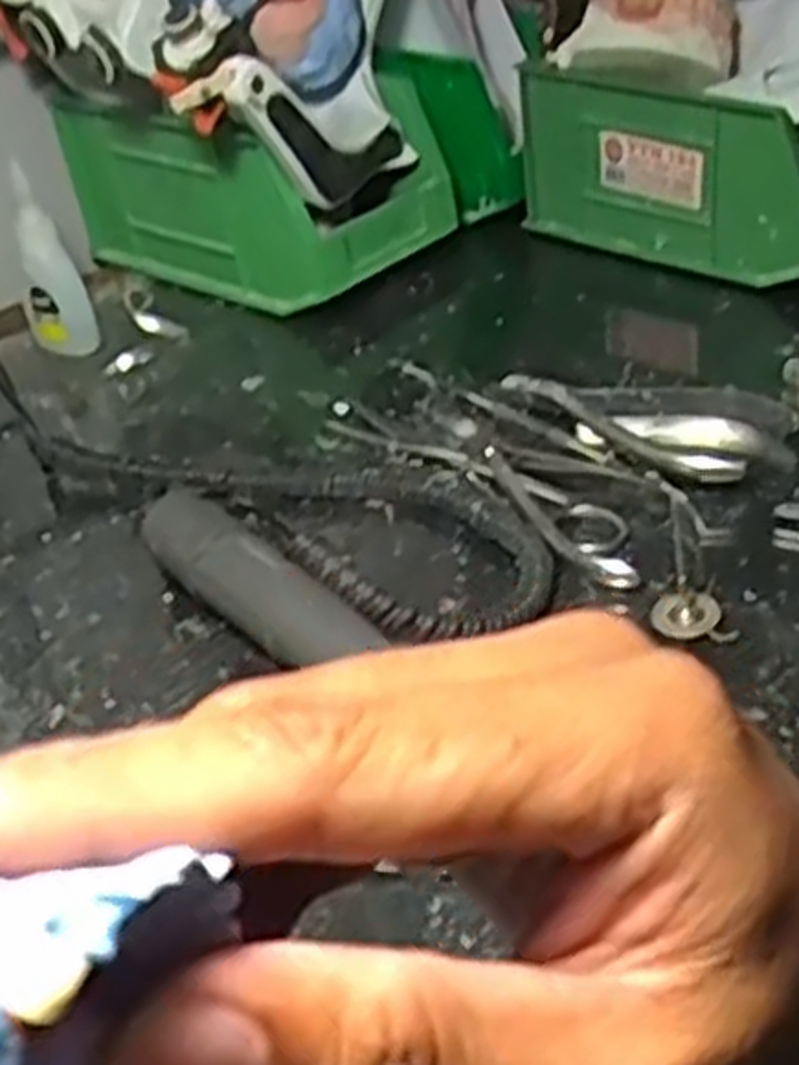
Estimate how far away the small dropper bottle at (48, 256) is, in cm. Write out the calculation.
Opposite edges: (10, 159), (80, 357)
Actual size ≈ 9.2 cm
Apparent size = √((80 - 10)² + (357 - 159)²) = 210 px
Focal length ≈ 1270 px
Depth = focal length × actual size / apparent size = 1270 × 9.2 / 210 = 55.6 cm
